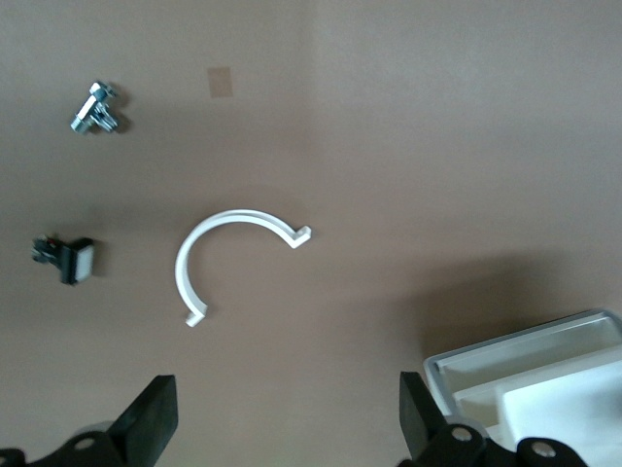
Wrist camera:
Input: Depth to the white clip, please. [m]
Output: approx. 0.452 meters
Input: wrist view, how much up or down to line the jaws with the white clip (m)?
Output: up 0.035 meters
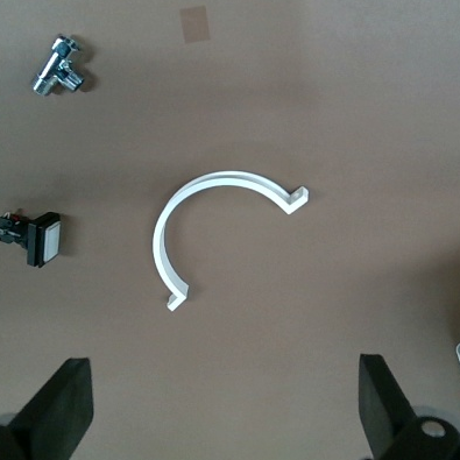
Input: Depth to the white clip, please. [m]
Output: approx. 0.449 meters
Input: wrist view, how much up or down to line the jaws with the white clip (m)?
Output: up 0.051 meters
